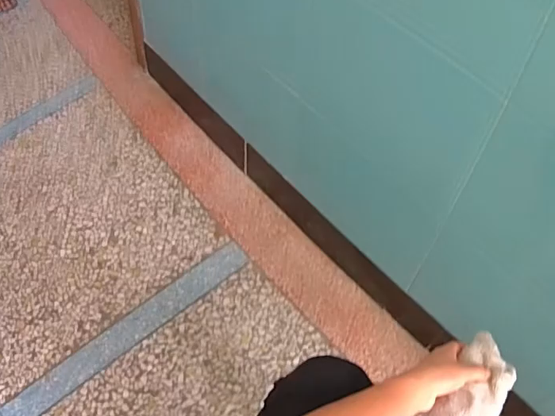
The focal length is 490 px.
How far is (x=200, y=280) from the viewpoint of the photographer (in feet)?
3.459

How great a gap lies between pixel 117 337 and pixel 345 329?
18.97 inches

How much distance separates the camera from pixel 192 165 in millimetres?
1218

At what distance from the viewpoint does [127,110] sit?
4.329ft

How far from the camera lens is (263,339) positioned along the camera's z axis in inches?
38.72

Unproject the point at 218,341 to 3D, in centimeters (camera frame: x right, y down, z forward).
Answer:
(-12.5, 27.4, 97.8)

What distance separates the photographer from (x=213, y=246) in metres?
1.100

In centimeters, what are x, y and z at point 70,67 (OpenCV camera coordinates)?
(-67.9, -43.9, 143.3)

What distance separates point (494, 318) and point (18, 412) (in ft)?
3.252

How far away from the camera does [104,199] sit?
116.0cm

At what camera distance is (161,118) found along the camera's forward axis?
1.307m

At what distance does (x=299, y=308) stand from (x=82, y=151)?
2.361ft

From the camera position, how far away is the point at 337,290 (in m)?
1.037

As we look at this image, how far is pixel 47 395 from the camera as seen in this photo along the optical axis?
0.893 m

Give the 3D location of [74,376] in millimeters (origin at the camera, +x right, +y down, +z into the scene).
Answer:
(-436, 349, 920)
